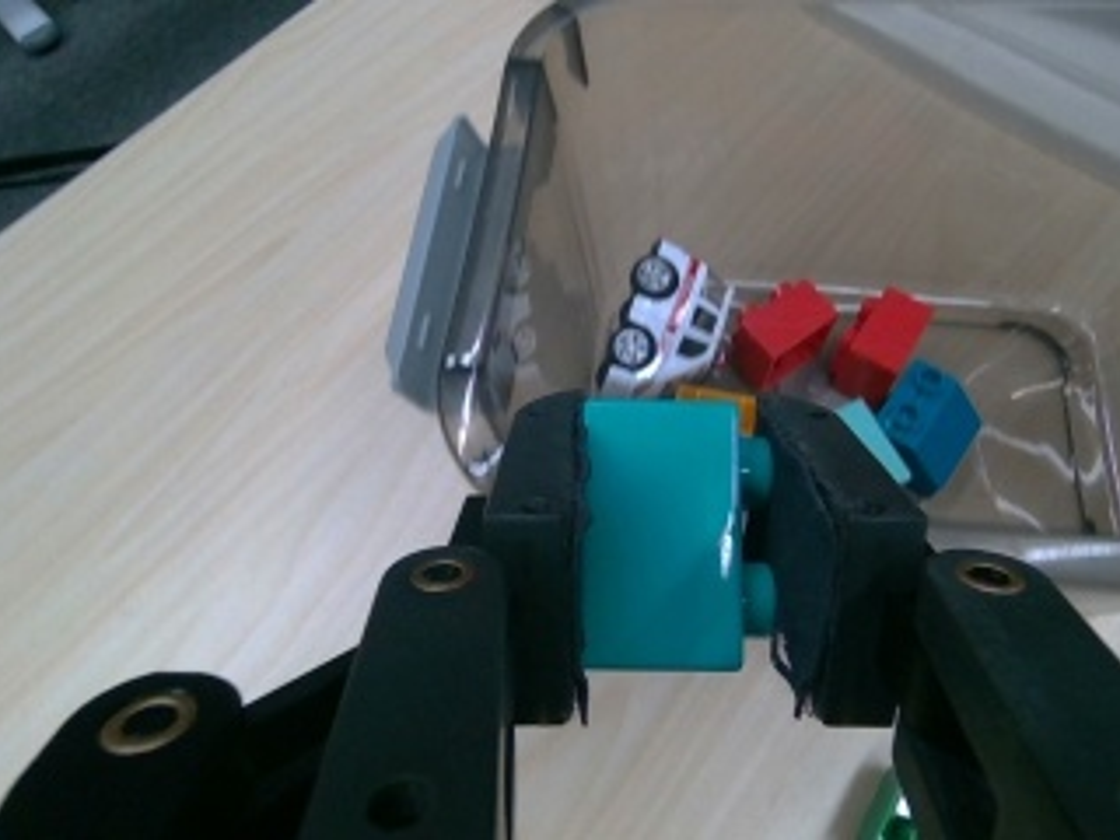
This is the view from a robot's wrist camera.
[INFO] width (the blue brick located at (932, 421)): 3 centimeters.
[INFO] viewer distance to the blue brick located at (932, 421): 26 centimeters.
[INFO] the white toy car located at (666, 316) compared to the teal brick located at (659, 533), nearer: The teal brick.
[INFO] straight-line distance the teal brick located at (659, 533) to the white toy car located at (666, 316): 19 centimeters.
